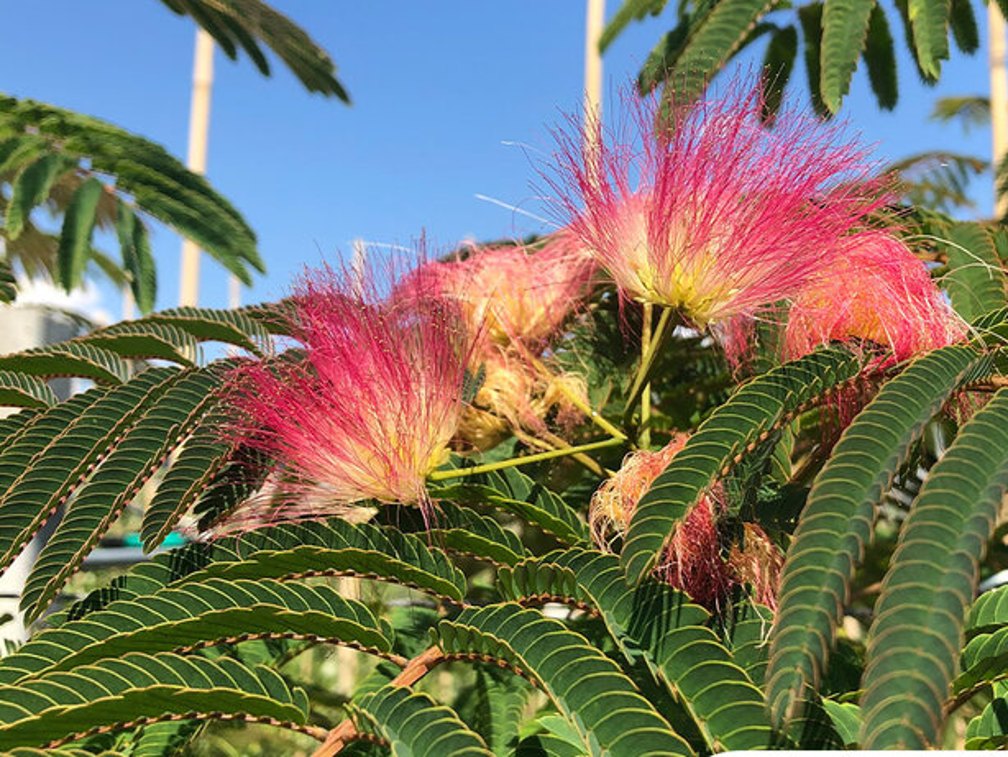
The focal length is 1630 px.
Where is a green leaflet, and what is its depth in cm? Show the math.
Pixel: (849, 519)
Endpoints: (774, 720), (941, 348)
Size in pixels = √((941 − 774)² + (720 − 348)²) = 408 px
Actual size ≈ 6.2 cm
Depth = focal length × actual size ÷ size in pixels = 1630 × 6.2 ÷ 408 = 24.8 cm
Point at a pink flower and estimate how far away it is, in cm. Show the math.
Pixel: (711, 204)
Endpoints: (557, 201), (879, 204)
Size in pixels = √((879 − 557)² + (204 − 201)²) = 322 px
Actual size ≈ 6.2 cm
Depth = focal length × actual size ÷ size in pixels = 1630 × 6.2 ÷ 322 = 31.4 cm
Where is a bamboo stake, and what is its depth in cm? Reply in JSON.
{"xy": [201, 79], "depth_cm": 128.6}
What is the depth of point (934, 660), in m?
0.23
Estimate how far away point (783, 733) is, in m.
0.24
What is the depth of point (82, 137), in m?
0.63
